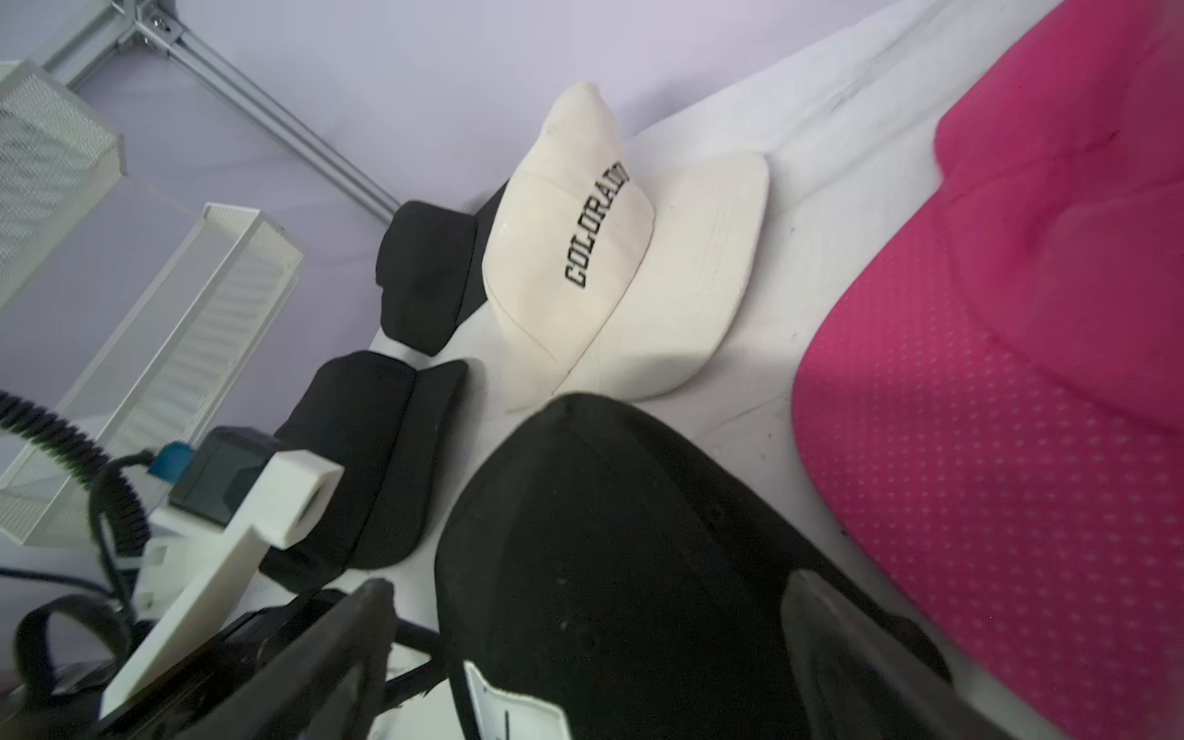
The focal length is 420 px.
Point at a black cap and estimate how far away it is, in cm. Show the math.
Location: (433, 242)
Edge pixels: (419, 350), (443, 208)
Span in pixels = √((443 − 419)² + (350 − 208)²) = 144 px
Actual span ≈ 15.7 cm
Distance = focal length × actual span ÷ span in pixels = 420 × 15.7 ÷ 144 = 45.8 cm
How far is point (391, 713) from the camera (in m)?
0.258
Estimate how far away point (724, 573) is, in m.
0.119
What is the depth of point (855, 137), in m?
0.230
